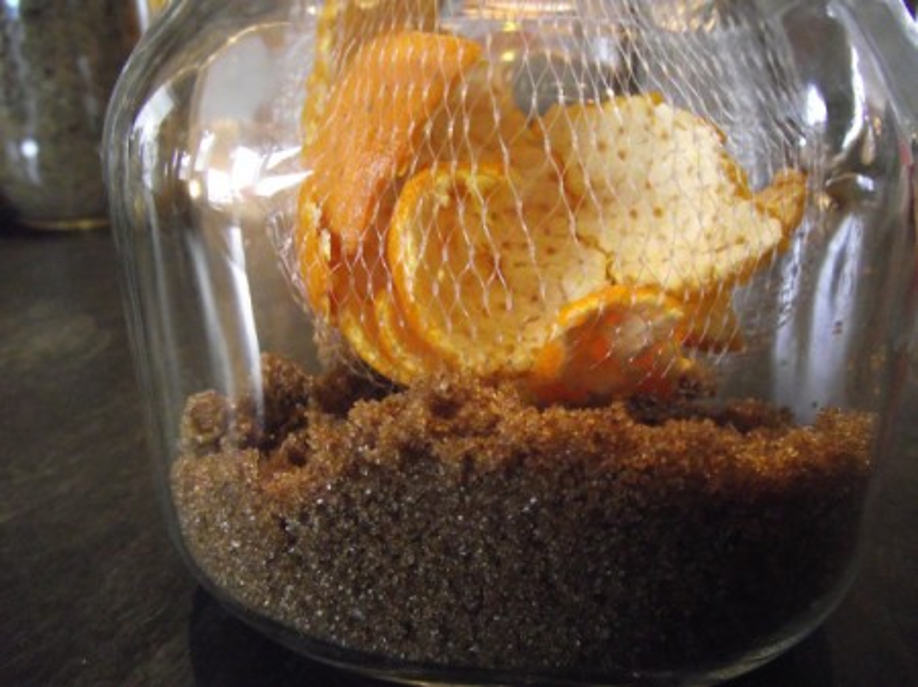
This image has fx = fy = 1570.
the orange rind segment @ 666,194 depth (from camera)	23.6cm
